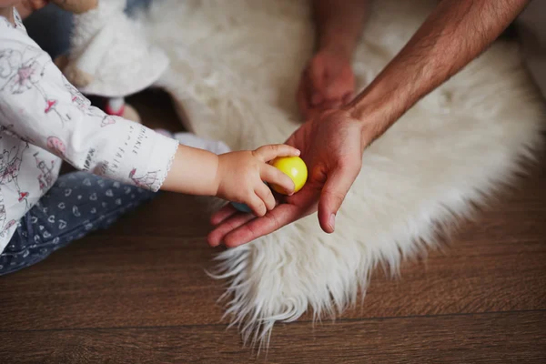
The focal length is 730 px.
**Question:** Find the distance between pixel (389, 111) and the camera. Report lengths in centimetres. Return JSON.
**Answer:** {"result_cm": 80.5}

**Question:** How far away from the viewer does the yellow ball sit? Report lengths in centimetres. Return JSON.
**Answer:** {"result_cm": 71.5}

**Question:** Pixel (46, 288) is less than 30 cm from camera, true? Return JSON.
**Answer:** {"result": false}

**Question:** How far away from the viewer does pixel (416, 221) sit? Report lengths in centimetres. Return JSON.
**Answer:** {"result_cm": 82.5}

**Question:** Give me the range from the camera to pixel (152, 116). Report lengths in centimetres. Return JSON.
**Answer:** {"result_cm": 98.6}

**Question:** dist pixel (416, 221) to the yellow ball at (291, 171)? Report lengths in centimetres. Return JSON.
**Answer:** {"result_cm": 18.9}

